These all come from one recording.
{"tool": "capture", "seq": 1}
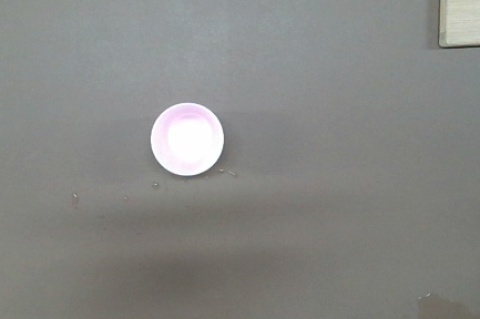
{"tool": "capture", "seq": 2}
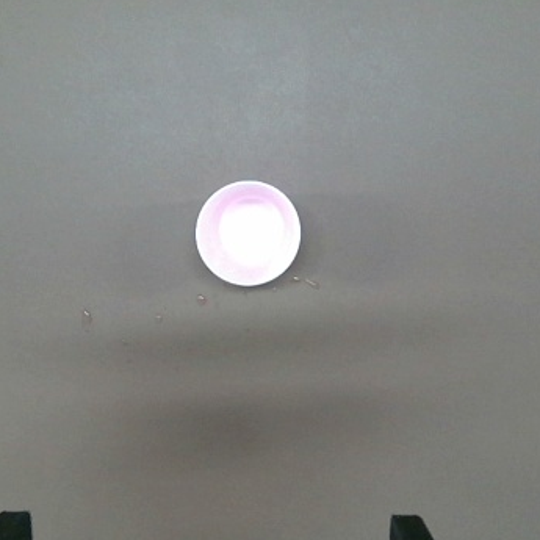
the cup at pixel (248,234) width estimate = 85 mm
